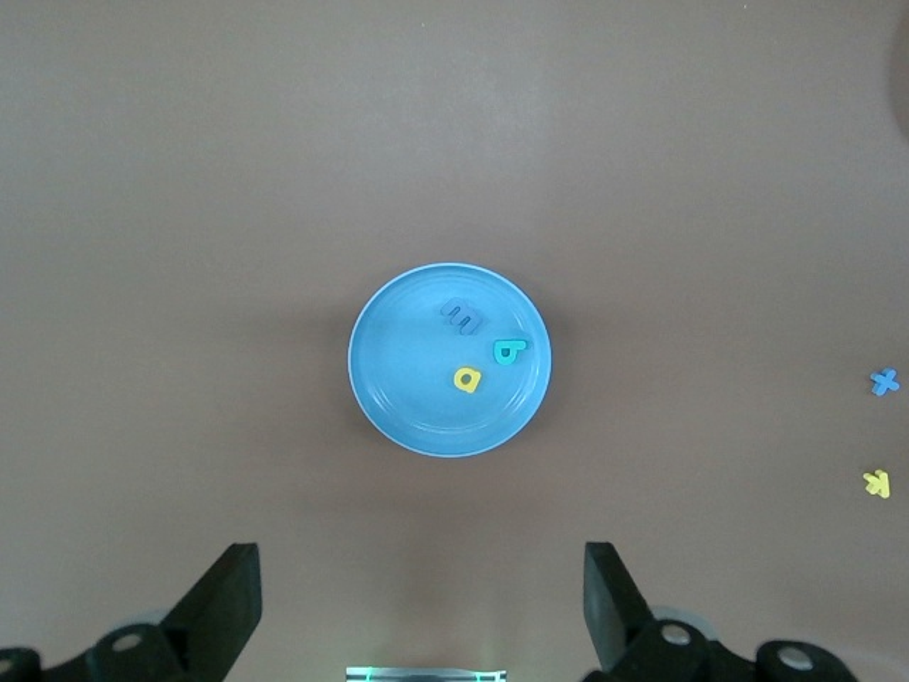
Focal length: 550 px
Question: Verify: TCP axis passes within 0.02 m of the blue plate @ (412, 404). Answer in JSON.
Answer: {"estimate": false}

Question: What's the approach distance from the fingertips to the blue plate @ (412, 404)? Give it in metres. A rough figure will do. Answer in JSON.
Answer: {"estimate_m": 0.40}

